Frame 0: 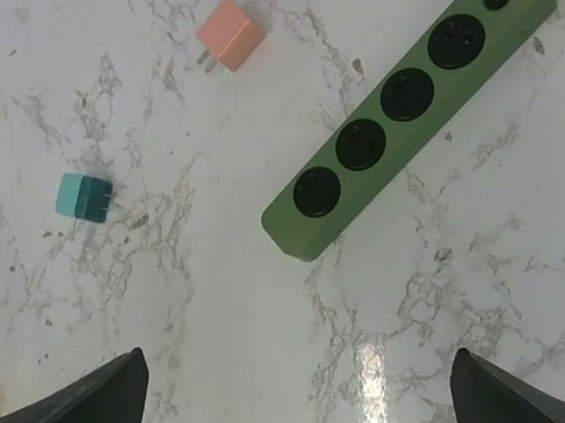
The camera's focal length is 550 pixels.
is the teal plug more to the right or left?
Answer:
Left
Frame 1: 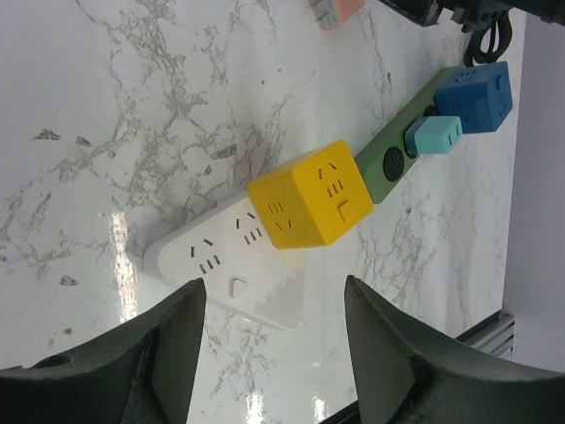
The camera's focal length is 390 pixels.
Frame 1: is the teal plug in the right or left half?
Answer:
Right
